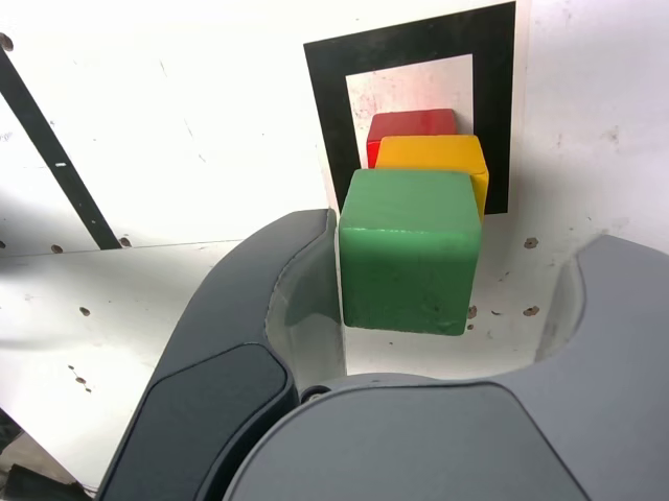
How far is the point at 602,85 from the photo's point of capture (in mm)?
189

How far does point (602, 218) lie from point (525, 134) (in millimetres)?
70

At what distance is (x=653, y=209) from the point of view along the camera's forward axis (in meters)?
0.219

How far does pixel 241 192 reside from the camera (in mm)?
256

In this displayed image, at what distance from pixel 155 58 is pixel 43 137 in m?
0.103

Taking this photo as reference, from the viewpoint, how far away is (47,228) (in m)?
0.303

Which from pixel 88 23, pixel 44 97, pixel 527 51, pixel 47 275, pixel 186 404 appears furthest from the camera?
pixel 47 275

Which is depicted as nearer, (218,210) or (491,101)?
(491,101)

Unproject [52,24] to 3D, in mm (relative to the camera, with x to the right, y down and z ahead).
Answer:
(-148, -121, 216)

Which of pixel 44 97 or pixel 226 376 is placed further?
pixel 44 97

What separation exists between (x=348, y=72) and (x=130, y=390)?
0.386 m

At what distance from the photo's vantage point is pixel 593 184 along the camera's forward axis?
0.709 ft

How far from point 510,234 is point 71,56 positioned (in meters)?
0.270

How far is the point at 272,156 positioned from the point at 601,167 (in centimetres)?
17.8

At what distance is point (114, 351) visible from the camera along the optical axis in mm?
383

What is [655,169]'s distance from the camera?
0.678ft

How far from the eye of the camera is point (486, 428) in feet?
0.176

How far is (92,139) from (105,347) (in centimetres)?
21.5

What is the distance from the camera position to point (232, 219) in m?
0.270

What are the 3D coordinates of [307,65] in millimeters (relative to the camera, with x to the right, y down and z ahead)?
(-12, -94, 206)

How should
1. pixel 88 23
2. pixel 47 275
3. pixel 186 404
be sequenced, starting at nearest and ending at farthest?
pixel 186 404
pixel 88 23
pixel 47 275

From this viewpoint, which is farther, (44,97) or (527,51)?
(44,97)

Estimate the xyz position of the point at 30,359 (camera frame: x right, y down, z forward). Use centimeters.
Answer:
(-31.2, 11.3, 41.9)
